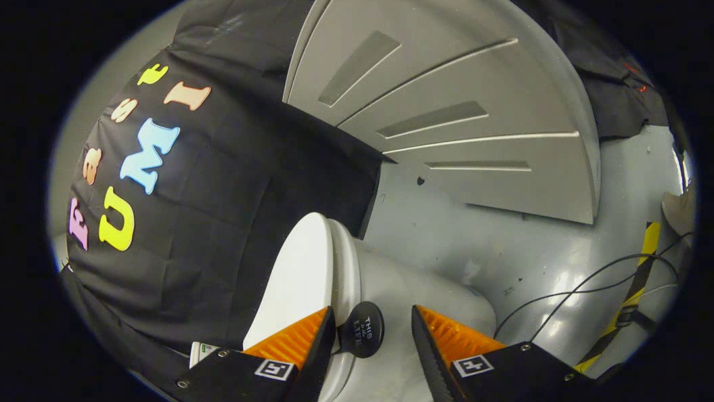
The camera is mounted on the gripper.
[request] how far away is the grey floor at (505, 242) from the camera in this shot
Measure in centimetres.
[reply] 47.3
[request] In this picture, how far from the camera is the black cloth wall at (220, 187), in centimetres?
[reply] 90.6
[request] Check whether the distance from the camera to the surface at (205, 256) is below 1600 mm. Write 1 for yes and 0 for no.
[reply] 1
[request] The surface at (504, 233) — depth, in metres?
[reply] 0.486
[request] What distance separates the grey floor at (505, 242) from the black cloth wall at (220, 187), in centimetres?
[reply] 113.1
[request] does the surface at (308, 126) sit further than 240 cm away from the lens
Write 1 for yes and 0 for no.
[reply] 0
